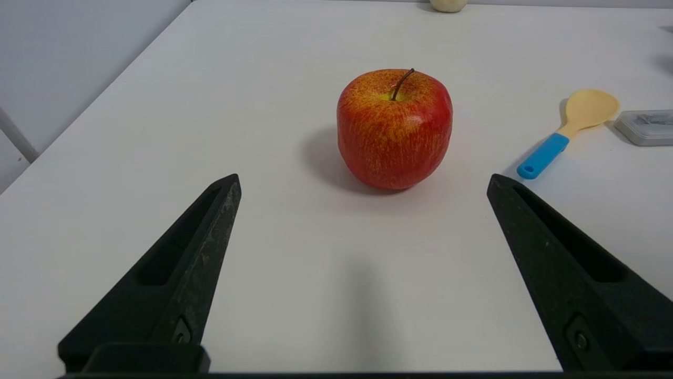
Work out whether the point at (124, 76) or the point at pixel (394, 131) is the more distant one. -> point at (124, 76)
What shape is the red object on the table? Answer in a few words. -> Roundish, with a slightly flattened top
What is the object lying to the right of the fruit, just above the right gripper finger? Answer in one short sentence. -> It is a small spoon with a blue handle and a pale yellow bowl.
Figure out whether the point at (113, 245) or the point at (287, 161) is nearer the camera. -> point at (113, 245)
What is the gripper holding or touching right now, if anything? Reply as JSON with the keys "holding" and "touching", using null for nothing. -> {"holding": null, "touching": null}
